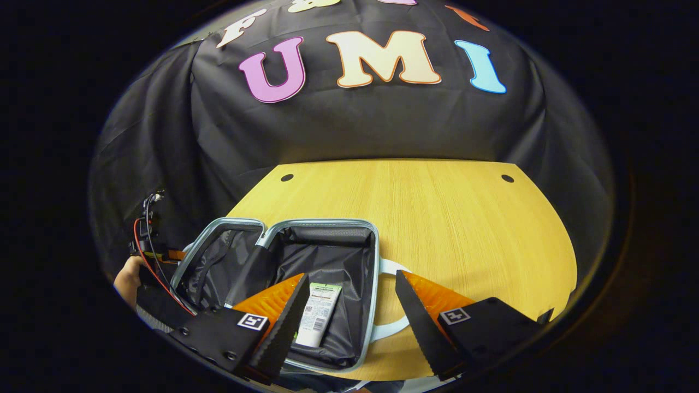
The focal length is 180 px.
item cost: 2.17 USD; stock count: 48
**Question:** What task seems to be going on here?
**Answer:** Packing or unpacking a small case

**Question:** What depth would a depth sensor at the camera report for the skin care tube seen at (318, 315)? Answer in a sentence.
**Answer:** I'd estimate 22.8 cm.

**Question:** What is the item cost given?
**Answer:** 2.17 USD

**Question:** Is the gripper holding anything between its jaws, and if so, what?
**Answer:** No, the gripper's jaws are open and not holding anything.

**Question:** camera to point (439, 244) longer than camera to point (229, 224)?
**Answer:** Nope.

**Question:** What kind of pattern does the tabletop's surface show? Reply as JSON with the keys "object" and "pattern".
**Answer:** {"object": "tabletop", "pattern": "wood grain"}

